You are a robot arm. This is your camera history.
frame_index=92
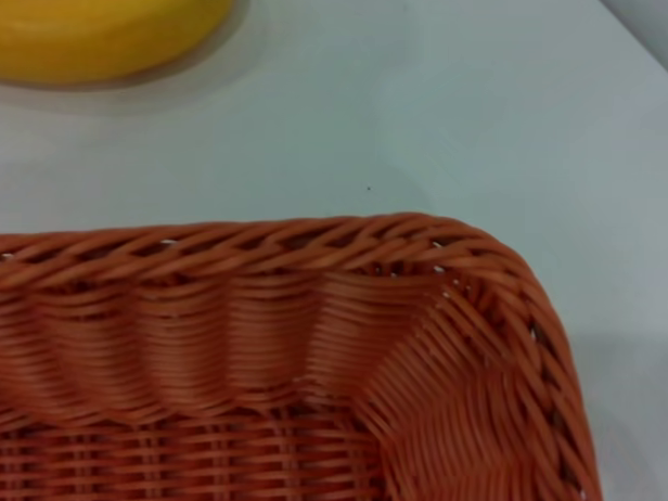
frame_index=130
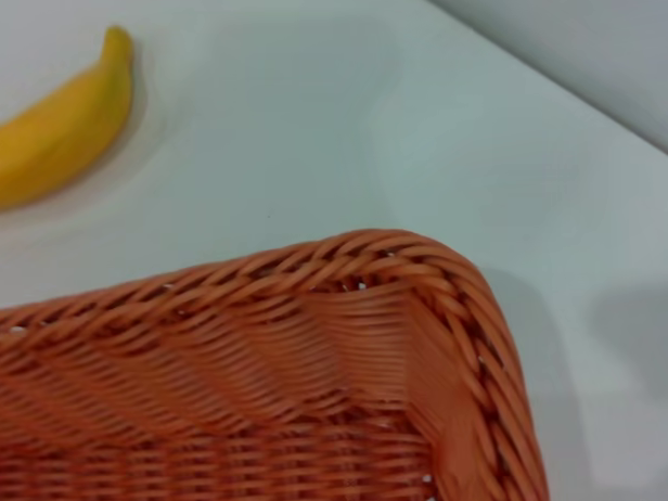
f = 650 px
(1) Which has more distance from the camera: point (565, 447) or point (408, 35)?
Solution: point (408, 35)
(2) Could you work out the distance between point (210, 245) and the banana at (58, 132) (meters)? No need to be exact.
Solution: 0.09 meters
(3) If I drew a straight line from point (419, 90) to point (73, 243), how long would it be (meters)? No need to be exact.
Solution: 0.19 meters
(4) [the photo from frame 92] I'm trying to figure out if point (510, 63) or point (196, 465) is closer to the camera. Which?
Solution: point (196, 465)
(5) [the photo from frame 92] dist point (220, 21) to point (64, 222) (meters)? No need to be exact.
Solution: 0.10 meters
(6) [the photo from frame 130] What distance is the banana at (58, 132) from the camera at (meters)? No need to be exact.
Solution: 0.31 meters
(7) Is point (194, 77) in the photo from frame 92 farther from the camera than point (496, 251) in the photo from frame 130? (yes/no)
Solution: no
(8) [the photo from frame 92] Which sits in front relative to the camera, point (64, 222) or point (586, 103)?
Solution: point (64, 222)
